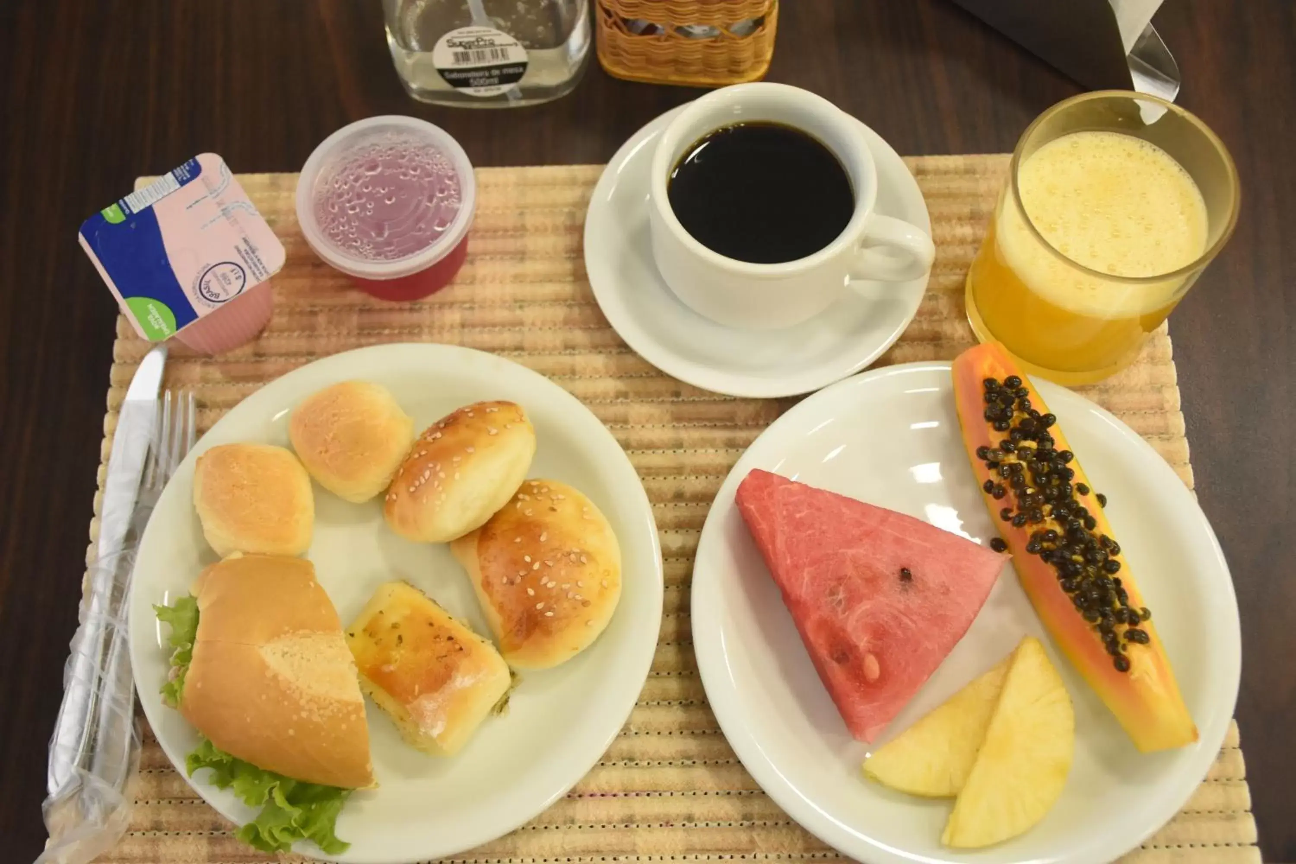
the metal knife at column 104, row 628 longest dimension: 19.1 centimetres.
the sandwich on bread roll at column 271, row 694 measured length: 11.5 centimetres.
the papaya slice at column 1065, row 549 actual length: 17.5 centimetres.
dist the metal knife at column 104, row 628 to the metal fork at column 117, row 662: 1.5 centimetres.
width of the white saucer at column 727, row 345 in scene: 14.0 centimetres.
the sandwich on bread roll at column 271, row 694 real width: 6.5 centimetres.
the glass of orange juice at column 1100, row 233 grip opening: 8.6 centimetres.
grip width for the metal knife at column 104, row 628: 1.7 centimetres.
